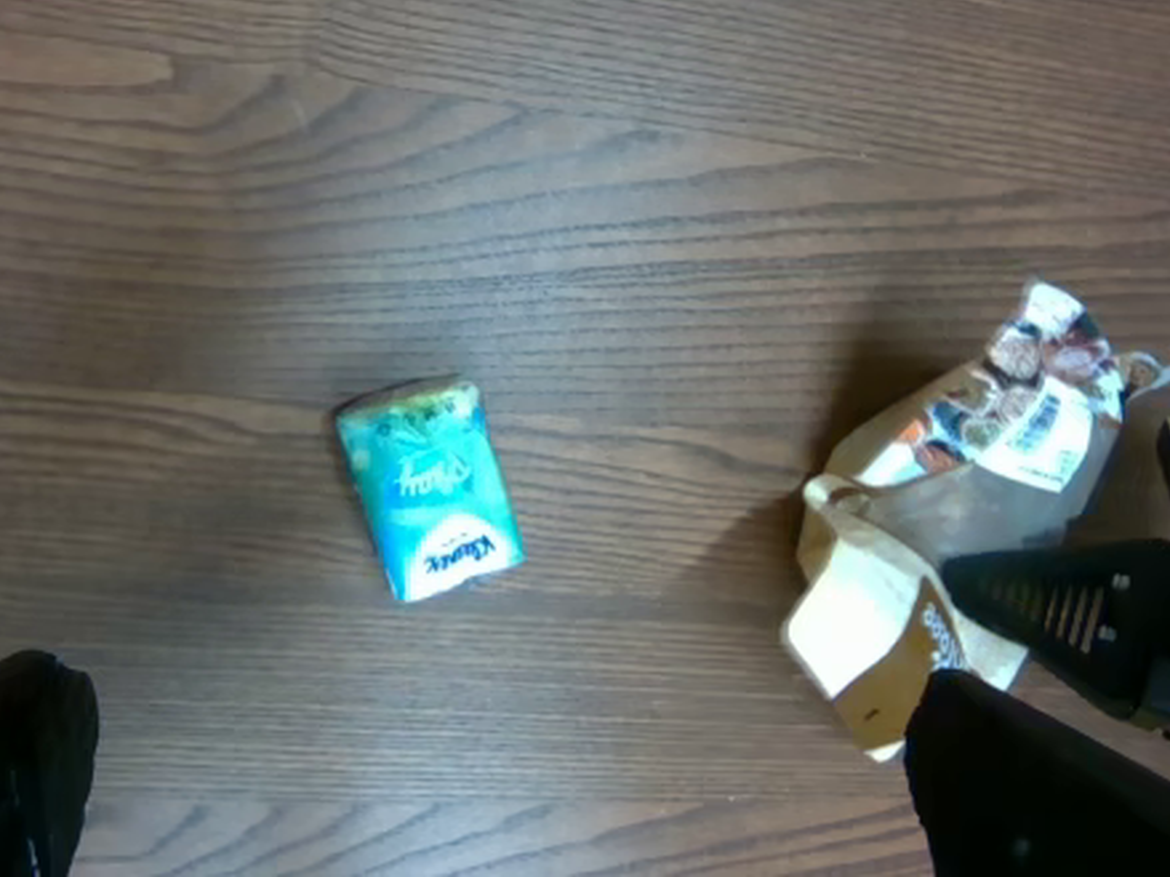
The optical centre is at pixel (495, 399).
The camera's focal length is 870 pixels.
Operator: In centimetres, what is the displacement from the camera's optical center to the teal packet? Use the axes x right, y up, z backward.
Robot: -2.8, -1.4, -31.0
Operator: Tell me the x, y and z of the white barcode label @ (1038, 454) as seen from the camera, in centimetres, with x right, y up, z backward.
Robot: 20.4, -2.0, -32.3
